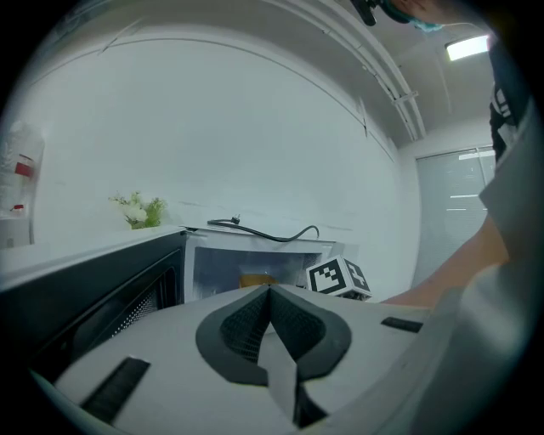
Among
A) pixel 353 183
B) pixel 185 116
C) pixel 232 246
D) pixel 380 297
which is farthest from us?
pixel 380 297

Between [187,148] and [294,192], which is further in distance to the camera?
[294,192]

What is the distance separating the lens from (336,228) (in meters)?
0.790

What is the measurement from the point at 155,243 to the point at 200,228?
10.5 centimetres

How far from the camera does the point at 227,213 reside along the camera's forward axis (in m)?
0.515

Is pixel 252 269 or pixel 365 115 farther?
pixel 365 115

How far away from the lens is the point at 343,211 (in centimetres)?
82.9

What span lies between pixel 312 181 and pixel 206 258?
0.657 meters

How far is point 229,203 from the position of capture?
20.51 inches

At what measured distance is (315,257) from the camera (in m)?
0.326

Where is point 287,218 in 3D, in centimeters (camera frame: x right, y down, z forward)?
(7.4, 0.5, 63.5)

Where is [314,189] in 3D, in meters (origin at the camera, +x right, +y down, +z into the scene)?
(0.244, -0.163, 0.717)

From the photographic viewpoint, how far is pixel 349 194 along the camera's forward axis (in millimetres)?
867

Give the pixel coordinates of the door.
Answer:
(94, 298)

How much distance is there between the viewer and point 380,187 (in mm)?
1142

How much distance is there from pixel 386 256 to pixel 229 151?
1883mm

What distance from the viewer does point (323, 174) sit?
0.751m

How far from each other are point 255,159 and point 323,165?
0.449m
